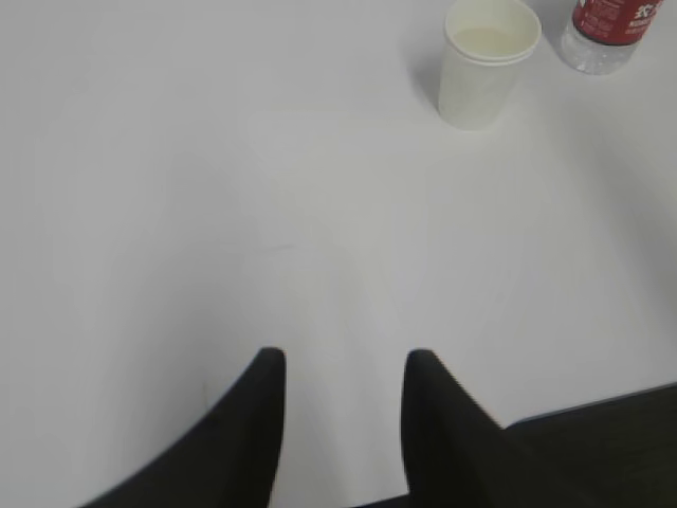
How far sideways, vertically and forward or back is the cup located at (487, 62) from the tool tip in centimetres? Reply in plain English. Relative to the gripper's fingertips, the cup located at (487, 62) is positioned 9.9 centimeters to the right, 5.5 centimeters up and 28.4 centimeters forward.
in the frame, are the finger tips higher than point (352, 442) Yes.
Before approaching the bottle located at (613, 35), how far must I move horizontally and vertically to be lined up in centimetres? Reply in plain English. The lateral and vertical move bringing the gripper in line with the bottle located at (613, 35) is 21.9 centimeters to the right and 7.2 centimeters up.
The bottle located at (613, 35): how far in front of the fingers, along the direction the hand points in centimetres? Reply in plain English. Moving straight along its axis, the tool tip reaches the level of the bottle located at (613, 35) after 36.0 centimeters.
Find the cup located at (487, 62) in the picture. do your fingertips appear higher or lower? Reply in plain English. In the picture, the fingertips appear lower than the cup located at (487, 62).
